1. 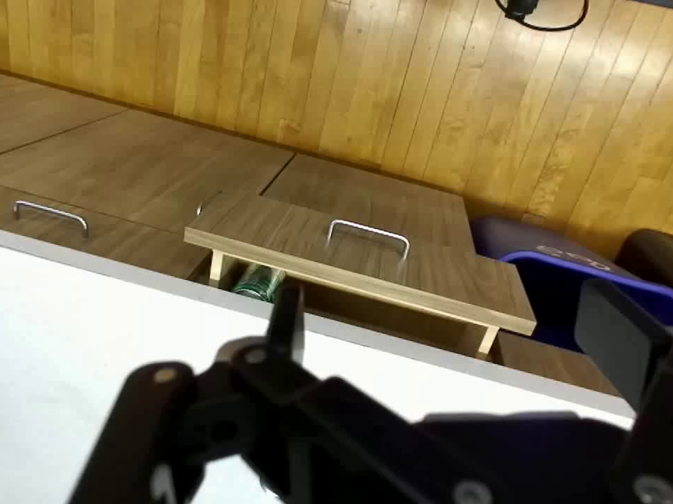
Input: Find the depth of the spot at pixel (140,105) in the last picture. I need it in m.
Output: Around 1.39m
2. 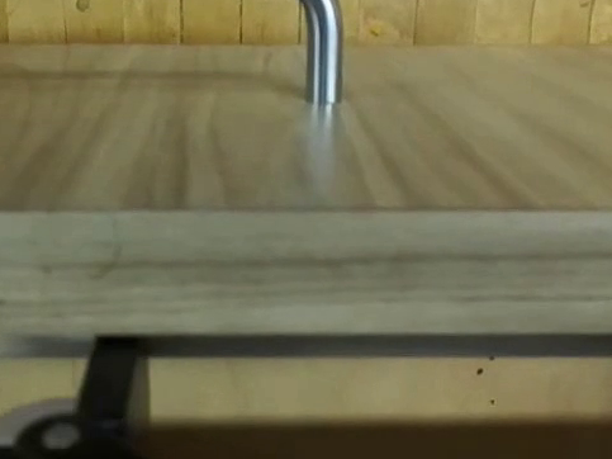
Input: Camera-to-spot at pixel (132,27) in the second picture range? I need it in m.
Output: Around 0.90m
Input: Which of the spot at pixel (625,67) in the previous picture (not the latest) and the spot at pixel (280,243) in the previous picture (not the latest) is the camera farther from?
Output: The spot at pixel (625,67) in the previous picture (not the latest)
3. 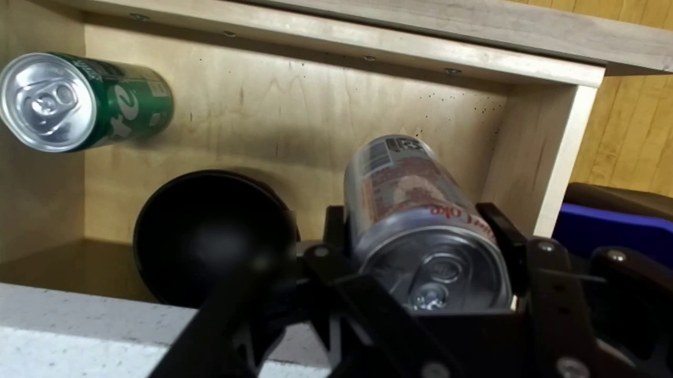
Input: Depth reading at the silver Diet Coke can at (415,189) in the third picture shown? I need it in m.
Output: Around 0.14m
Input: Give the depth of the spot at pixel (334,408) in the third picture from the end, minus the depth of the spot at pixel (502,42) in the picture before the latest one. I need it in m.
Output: -0.86m
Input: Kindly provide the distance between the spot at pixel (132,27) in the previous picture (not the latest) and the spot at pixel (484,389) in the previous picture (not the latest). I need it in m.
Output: Around 0.72m
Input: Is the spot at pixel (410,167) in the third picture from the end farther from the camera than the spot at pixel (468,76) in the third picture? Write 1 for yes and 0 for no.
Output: 1
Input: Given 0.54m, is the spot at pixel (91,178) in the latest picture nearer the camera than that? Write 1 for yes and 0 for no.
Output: 1
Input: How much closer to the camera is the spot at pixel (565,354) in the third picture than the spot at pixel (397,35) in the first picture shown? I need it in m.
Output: 1.16m
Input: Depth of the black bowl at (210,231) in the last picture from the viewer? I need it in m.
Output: Around 0.31m
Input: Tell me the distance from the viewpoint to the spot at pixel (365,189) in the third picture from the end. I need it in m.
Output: Around 1.22m
